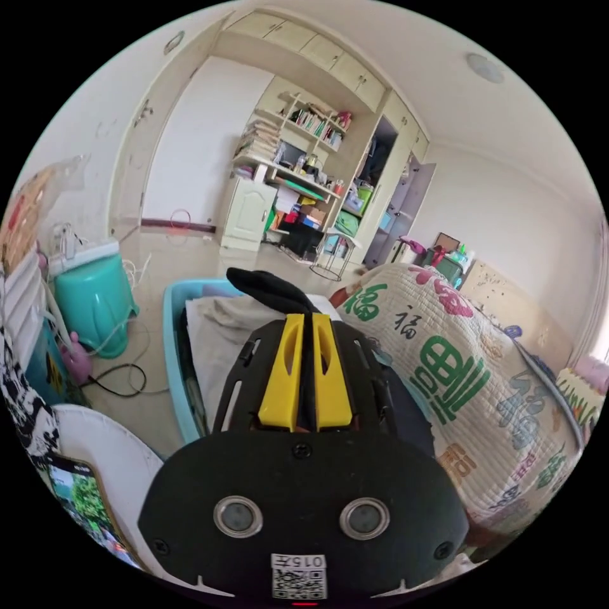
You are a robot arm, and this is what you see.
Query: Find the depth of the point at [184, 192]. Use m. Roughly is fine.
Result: Roughly 1.74 m
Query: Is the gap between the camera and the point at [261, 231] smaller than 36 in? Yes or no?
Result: No
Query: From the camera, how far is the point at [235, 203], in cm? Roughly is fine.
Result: Roughly 161 cm
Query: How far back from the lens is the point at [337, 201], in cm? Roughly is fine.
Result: Roughly 212 cm
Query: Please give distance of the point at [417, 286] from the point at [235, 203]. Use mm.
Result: Roughly 1939 mm
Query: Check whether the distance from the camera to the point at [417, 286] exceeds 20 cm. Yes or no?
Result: Yes
